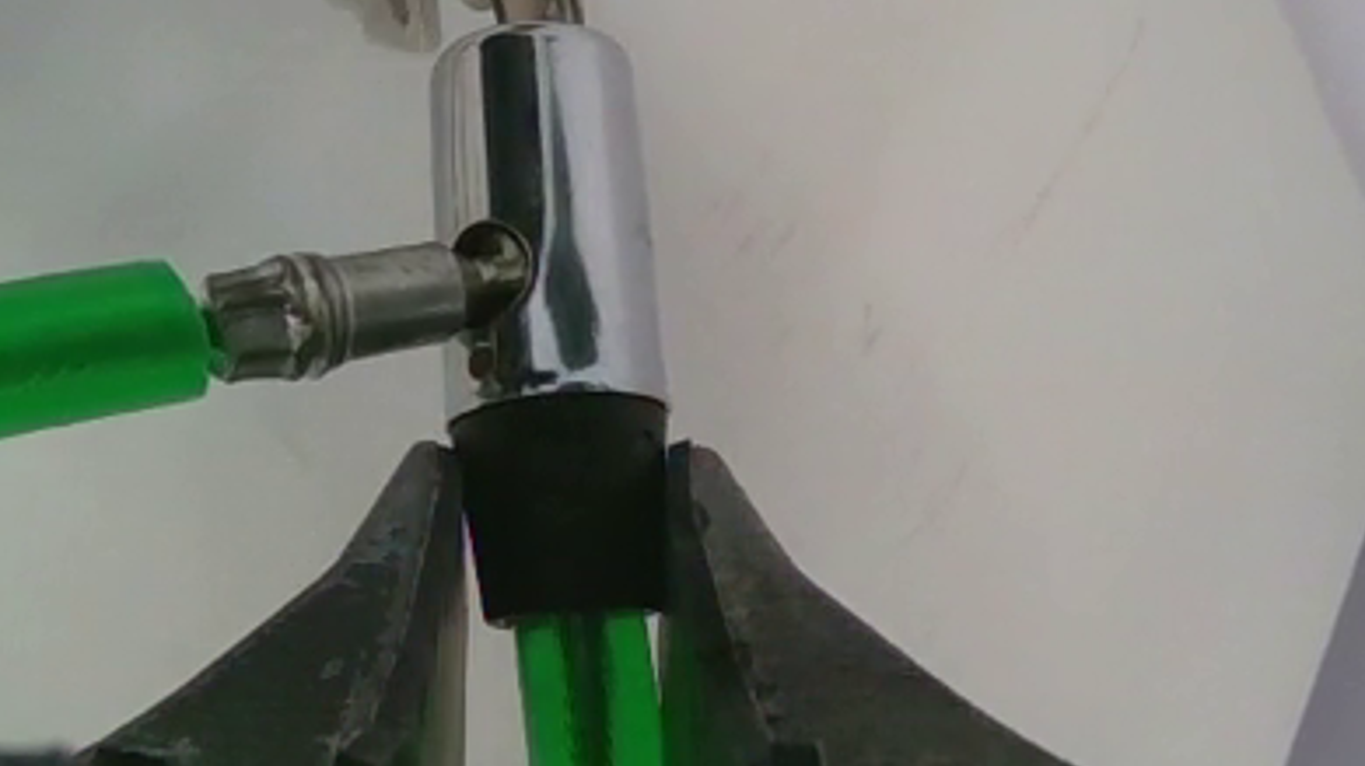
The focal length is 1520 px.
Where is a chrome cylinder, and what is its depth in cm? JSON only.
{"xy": [537, 162], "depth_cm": 14.4}
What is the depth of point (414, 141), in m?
0.292
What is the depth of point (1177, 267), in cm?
48.0
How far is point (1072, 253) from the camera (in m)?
0.442
